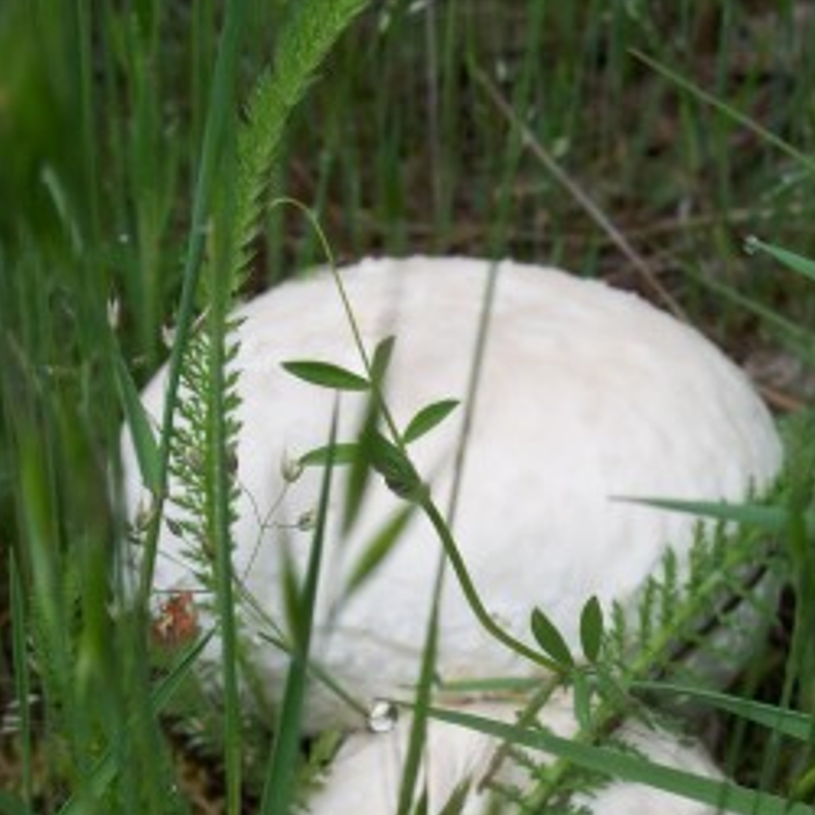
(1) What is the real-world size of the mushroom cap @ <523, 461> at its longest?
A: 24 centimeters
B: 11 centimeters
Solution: B
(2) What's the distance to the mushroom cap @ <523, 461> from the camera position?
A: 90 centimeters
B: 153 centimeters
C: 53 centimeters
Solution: C
